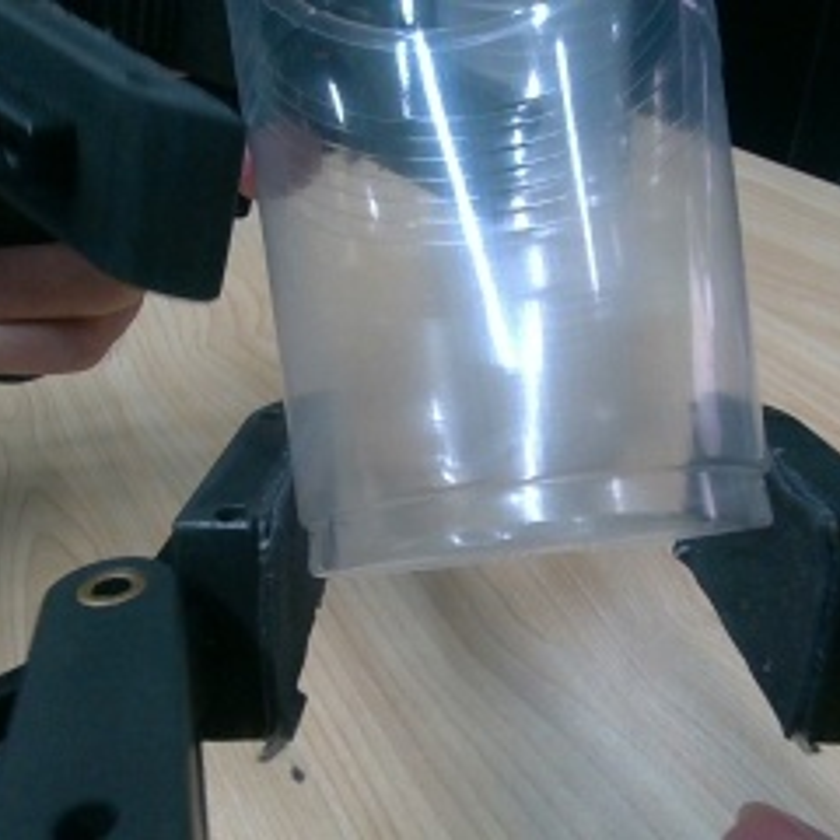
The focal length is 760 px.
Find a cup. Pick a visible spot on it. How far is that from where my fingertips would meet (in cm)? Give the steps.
Where the fingertips would meet: pixel (496, 463), depth ~ 11.2 cm
Cup: pixel (484, 134), depth ~ 7.3 cm
Ahead = object depth - fingertip depth = 7.3 - 11.2 = -3.9 cm
Right of the fingertips ~ -0.4 cm
Down from the fingertips ~ -3.4 cm
Straight-line distance = sqrt(ahead**2 + right**2 + down**2) = sqrt((-3.9)**2 + (-0.4)**2 + (-3.4)**2) = 5.2 cm
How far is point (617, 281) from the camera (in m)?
0.075
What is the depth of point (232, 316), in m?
0.394
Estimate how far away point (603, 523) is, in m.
0.073
